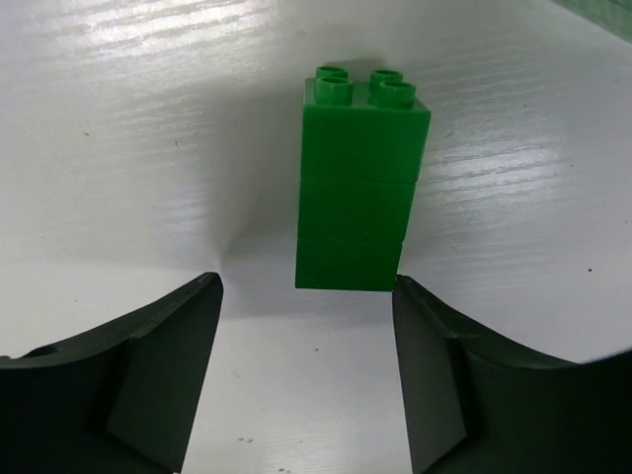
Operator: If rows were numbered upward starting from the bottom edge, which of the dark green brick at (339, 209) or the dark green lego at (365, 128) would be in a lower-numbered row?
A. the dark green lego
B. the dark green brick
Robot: B. the dark green brick
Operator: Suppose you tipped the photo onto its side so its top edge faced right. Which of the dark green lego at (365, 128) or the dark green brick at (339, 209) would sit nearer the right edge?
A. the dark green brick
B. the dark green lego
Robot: B. the dark green lego
